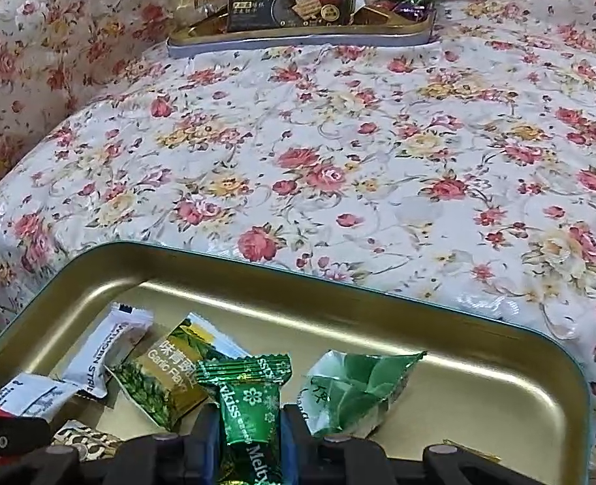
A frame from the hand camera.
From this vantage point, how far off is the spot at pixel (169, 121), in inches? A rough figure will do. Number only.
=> 16
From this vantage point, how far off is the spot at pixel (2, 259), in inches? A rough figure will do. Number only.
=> 14
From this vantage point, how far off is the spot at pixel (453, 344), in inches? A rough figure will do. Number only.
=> 9
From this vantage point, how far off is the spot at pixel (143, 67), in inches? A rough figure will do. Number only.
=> 21
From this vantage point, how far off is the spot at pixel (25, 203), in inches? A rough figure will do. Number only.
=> 14
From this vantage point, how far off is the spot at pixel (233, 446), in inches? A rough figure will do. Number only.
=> 5
